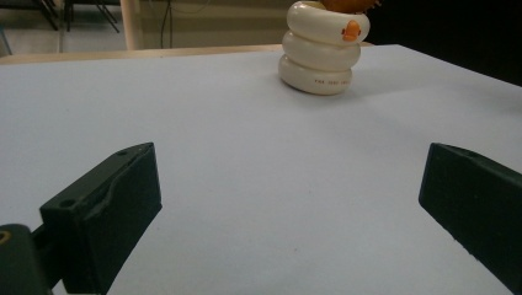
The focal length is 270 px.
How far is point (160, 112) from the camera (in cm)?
27.1
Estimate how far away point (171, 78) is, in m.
0.34
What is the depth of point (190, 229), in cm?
16.6
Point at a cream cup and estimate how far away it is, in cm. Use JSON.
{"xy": [326, 58], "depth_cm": 32.0}
